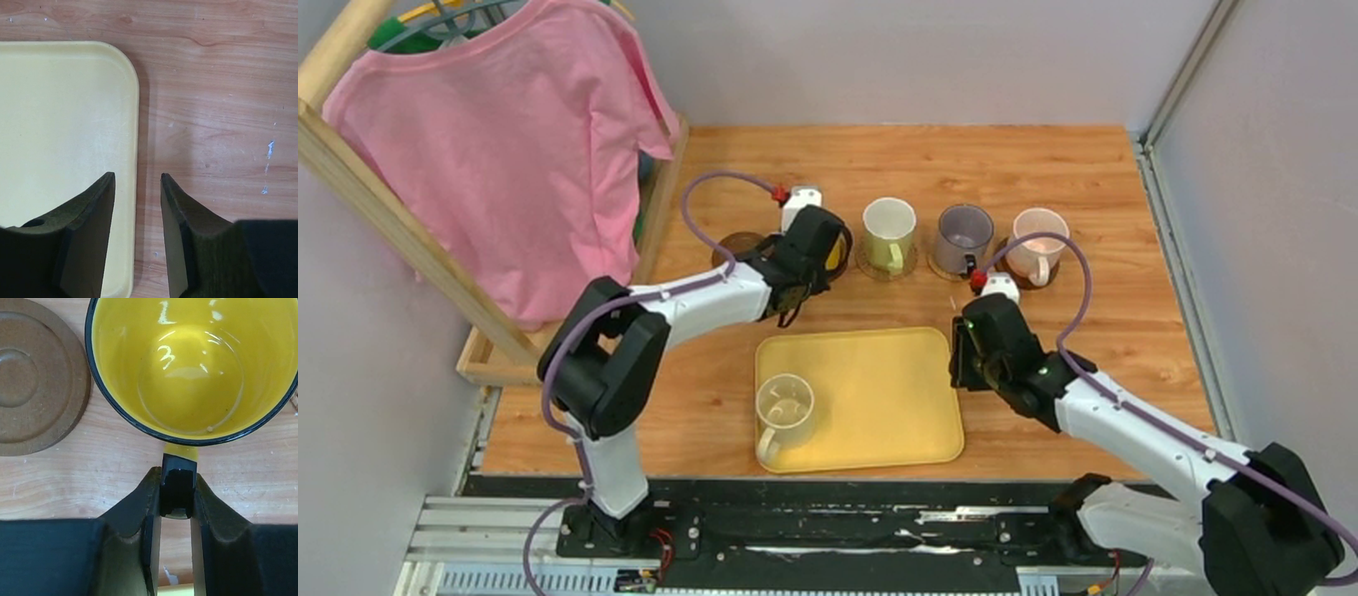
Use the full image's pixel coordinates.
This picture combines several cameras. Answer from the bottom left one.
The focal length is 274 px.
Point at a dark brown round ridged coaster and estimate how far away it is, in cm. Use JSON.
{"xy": [16, 375], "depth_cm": 19.1}
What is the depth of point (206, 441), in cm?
10.6
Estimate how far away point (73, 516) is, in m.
0.202
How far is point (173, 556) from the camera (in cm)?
20.6
